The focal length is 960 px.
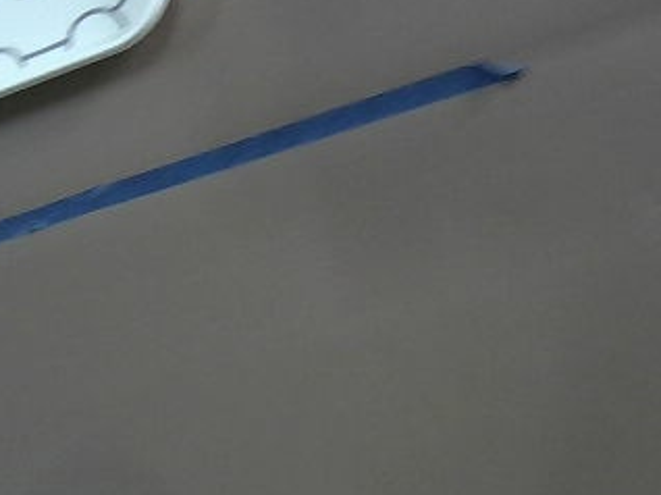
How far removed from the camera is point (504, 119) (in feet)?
1.132

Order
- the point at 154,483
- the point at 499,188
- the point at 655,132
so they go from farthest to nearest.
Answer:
the point at 154,483 > the point at 499,188 > the point at 655,132

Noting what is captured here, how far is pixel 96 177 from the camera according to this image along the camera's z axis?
0.411m

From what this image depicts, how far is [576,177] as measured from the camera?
336mm

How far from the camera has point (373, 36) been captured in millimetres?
363

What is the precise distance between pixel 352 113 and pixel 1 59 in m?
0.170

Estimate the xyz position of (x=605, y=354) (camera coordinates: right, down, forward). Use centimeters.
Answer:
(9.5, 3.7, 33.4)

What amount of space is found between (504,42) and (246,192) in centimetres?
11.7

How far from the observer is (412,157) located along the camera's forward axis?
0.358 m

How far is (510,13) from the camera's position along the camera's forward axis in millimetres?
343

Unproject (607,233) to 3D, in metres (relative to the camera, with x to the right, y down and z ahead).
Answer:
(0.096, -0.005, 0.332)

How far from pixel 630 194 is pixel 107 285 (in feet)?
0.712

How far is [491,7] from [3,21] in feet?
0.724

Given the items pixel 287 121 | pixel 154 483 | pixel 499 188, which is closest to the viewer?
pixel 499 188

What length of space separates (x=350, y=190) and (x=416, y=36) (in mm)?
63

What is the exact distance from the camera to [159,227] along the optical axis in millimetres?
400

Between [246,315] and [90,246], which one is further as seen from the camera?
[90,246]

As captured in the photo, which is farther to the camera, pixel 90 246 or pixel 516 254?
pixel 90 246

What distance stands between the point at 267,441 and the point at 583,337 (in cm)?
13.1

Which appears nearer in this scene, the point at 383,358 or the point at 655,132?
the point at 655,132

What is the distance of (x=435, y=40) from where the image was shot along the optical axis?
35.4 centimetres

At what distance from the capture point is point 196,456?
396mm

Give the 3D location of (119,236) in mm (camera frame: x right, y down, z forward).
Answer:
(-89, -5, 408)
